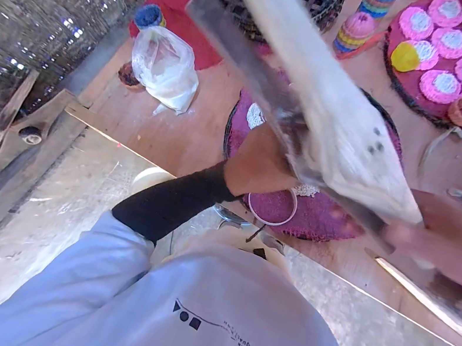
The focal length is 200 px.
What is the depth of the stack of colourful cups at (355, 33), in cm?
42.8
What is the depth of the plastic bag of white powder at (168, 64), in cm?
39.0
